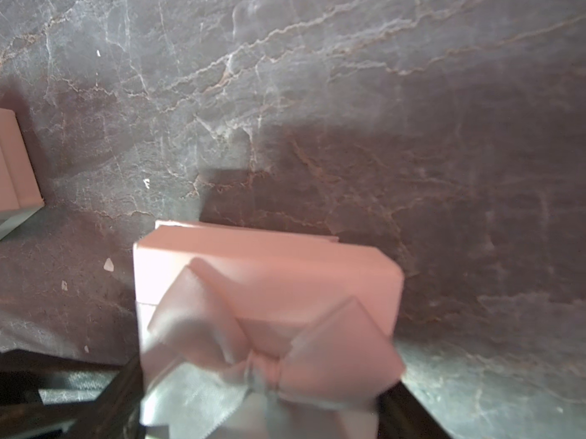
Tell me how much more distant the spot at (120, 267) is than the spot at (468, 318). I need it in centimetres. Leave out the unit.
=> 4
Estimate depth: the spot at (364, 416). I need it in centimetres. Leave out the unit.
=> 8
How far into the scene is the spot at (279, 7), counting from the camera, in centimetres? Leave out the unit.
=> 12
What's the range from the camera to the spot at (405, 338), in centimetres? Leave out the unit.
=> 13
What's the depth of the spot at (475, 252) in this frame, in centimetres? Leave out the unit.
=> 12
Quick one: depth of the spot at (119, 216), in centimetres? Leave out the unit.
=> 16
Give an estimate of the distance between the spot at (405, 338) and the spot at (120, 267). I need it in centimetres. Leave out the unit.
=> 16
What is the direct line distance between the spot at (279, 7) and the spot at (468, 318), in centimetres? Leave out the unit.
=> 14
